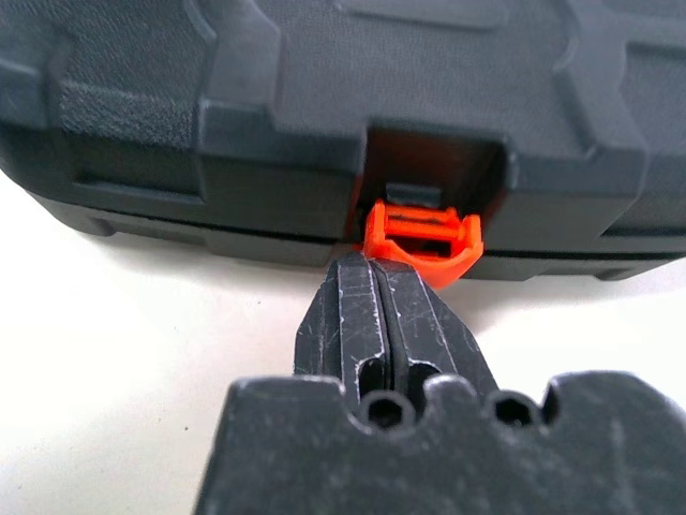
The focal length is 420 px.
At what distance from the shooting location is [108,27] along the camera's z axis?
0.089 meters

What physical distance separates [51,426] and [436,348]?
101 mm

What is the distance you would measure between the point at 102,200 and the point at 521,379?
0.123 m

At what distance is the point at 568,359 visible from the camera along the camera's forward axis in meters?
0.131

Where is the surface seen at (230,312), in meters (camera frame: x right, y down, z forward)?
(-0.031, 0.017, 0.124)

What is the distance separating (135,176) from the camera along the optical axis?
0.092 m

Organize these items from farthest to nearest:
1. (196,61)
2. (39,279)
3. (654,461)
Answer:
(39,279) → (196,61) → (654,461)

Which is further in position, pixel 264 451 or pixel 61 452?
pixel 61 452

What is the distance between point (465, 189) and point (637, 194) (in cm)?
3.6

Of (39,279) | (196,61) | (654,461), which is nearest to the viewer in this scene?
(654,461)

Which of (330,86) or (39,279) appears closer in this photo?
(330,86)

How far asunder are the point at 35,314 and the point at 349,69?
0.106 meters

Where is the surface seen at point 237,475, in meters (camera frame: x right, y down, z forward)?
(-0.010, 0.022, 0.043)

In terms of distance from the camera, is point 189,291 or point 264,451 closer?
point 264,451

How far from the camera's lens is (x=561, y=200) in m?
0.091

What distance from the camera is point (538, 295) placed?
139 millimetres

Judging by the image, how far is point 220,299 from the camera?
12.5 centimetres

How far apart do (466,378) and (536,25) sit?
0.094 meters

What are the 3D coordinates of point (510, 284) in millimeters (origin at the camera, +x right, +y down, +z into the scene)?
(56, 10, 139)

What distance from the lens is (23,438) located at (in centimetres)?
10.4

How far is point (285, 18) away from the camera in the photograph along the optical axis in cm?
9.5

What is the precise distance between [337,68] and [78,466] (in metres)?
0.111

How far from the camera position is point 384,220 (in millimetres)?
86
